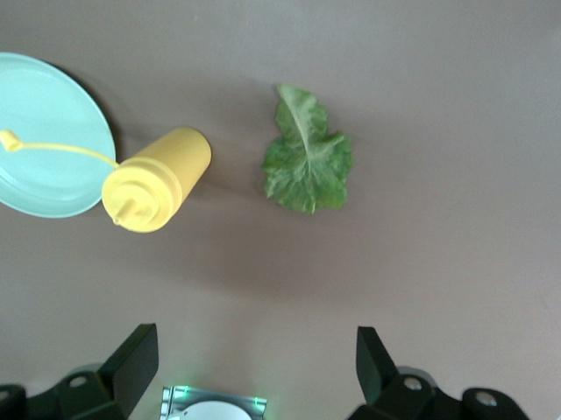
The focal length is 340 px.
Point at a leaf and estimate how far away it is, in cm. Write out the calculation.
Location: (308, 162)
Endpoints: (299, 210), (319, 105)
Apparent size = sqrt((319 - 299)**2 + (210 - 105)**2) = 107 px
True size ~ 13.9 cm
Distance from the camera = focal length * true size / apparent size = 340 * 13.9 / 107 = 44.2 cm
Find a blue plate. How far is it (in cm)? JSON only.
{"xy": [46, 107], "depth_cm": 40.6}
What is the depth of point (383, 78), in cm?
39.8
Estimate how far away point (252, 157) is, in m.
0.441
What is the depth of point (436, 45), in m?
0.382
